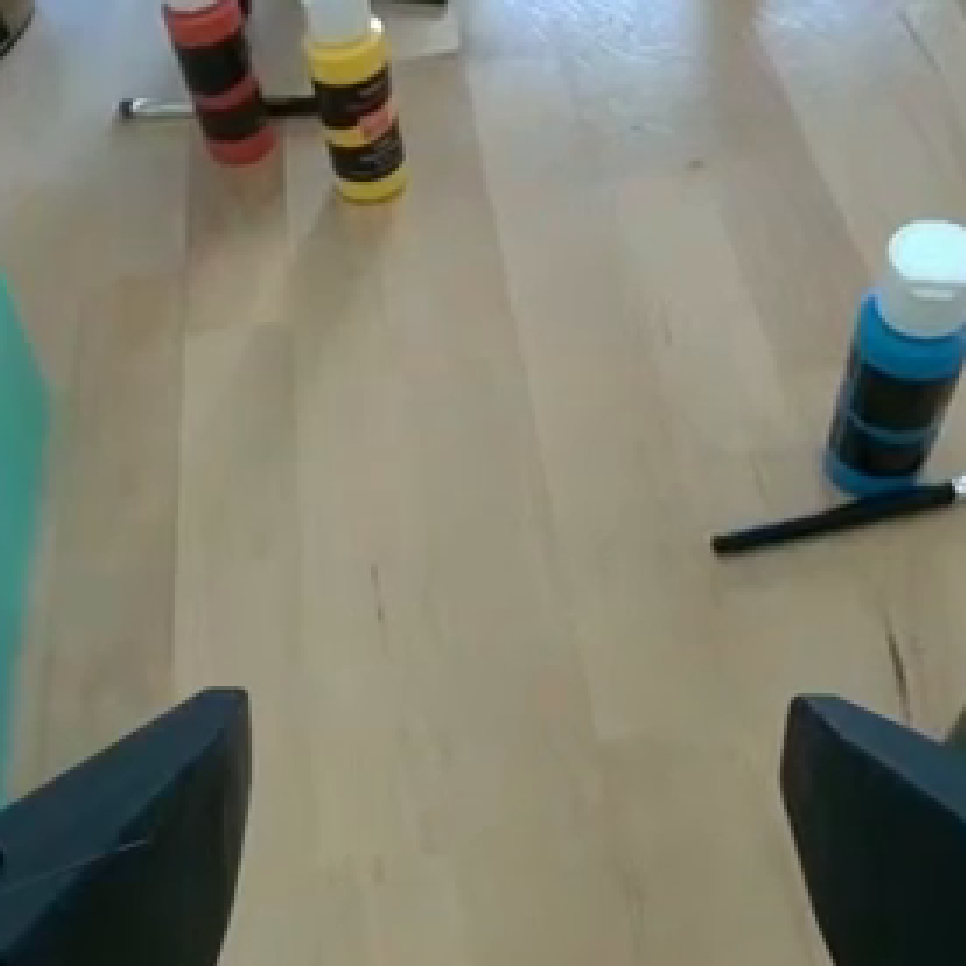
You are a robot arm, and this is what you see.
Q1. Width of the blue bottle at <908, 351> please.
A1. Approximately 0.031 meters.

Q2. Between the red bottle at <201, 1> and the blue bottle at <908, 351>, which is nearer the lens?
A2. The nearer one is the blue bottle.

